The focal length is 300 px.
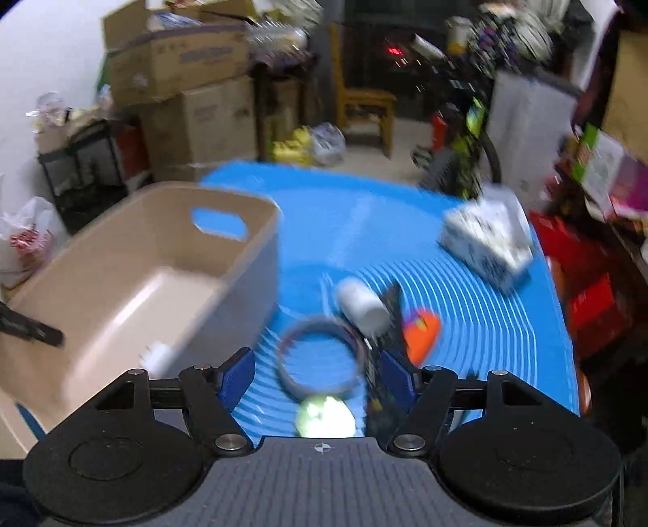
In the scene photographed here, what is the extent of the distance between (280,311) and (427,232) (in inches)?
10.90

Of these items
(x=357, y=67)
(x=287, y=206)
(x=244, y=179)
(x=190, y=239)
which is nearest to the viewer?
(x=190, y=239)

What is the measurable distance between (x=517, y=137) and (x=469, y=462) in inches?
61.68

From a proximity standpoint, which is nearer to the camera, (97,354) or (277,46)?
(97,354)

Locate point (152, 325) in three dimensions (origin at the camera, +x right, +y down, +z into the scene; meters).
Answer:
(-0.206, 0.048, 0.321)

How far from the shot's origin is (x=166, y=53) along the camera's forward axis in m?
0.61

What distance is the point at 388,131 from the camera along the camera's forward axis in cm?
184.2

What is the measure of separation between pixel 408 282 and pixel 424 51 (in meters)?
1.23

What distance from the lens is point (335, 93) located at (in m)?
1.74

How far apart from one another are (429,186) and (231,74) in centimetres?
86.3

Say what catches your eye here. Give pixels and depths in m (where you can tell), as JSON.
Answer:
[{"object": "ring", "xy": [319, 357]}, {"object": "white cylinder", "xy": [362, 305], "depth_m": 0.288}, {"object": "bin", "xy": [243, 211], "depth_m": 0.312}, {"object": "pale green ball", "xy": [324, 417], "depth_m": 0.236}, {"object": "charger", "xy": [155, 354]}]

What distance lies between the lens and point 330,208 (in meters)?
0.52

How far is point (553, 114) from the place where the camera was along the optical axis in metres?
0.88

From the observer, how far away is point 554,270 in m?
0.56

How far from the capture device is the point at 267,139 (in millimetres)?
1336

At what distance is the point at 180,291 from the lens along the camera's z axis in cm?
36.4

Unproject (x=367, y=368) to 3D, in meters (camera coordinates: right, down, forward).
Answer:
(0.041, 0.078, 0.279)

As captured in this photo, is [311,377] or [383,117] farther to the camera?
[383,117]
